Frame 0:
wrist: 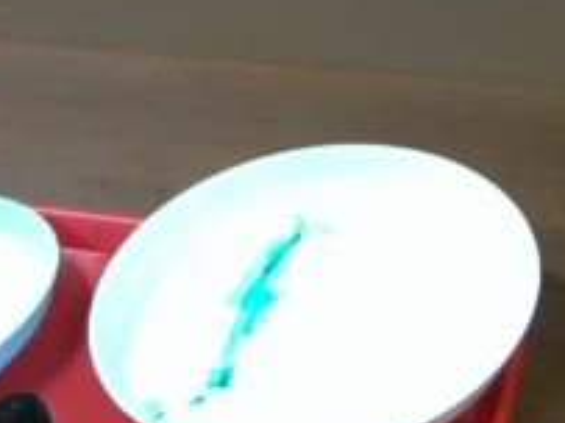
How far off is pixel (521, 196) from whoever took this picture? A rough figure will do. Roughly 487 mm.
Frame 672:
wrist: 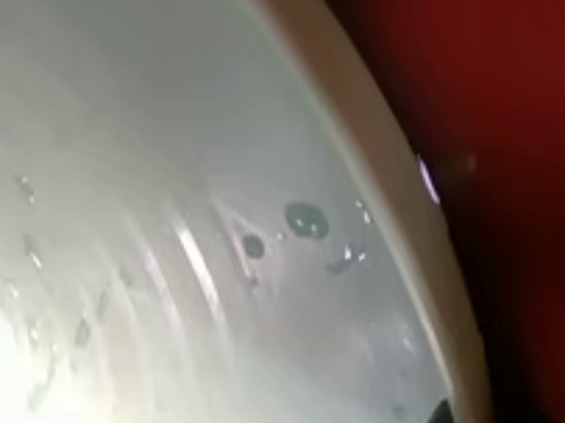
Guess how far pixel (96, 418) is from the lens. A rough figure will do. Somewhere near 127 mm.
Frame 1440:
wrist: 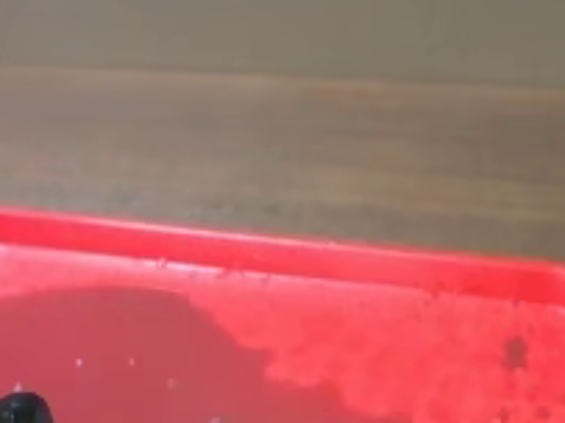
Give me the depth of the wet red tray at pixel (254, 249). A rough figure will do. I'd estimate 475 mm.
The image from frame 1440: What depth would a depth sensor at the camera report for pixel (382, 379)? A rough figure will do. 385 mm, roughly.
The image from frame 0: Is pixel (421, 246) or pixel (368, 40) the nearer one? Going with pixel (421, 246).
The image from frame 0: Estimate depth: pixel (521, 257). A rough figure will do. Approximately 371 mm.
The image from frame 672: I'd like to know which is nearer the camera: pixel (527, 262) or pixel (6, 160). Pixel (527, 262) is nearer.
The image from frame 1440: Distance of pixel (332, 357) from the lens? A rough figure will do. Roughly 404 mm from the viewpoint.
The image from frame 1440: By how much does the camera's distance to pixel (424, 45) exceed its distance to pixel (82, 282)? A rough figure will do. Around 150 mm, I think.
